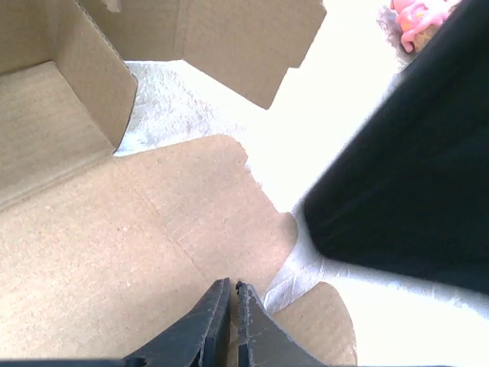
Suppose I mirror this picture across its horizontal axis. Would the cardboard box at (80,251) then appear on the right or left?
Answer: Left
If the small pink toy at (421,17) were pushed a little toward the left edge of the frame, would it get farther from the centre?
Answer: No
